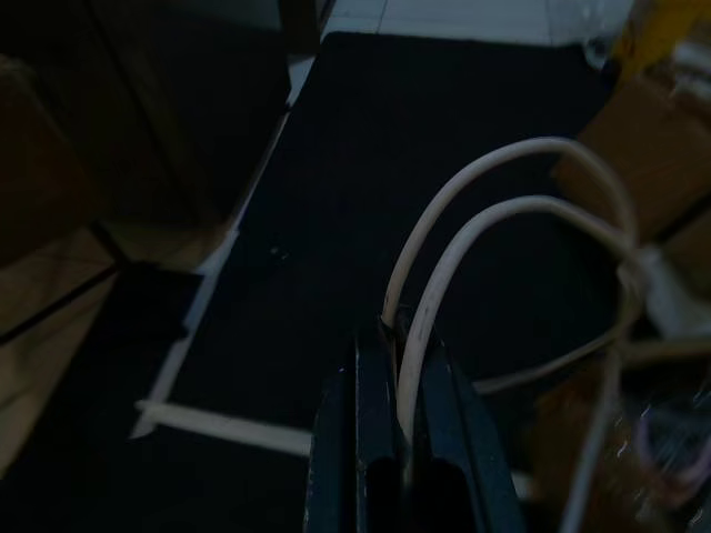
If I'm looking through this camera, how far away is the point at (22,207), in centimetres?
48.0 cm
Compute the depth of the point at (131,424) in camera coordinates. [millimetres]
759 mm
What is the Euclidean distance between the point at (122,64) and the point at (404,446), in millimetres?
768 mm
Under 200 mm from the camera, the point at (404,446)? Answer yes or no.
yes
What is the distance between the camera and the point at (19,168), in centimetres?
45.1 cm
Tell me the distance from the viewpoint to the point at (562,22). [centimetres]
140.0 cm
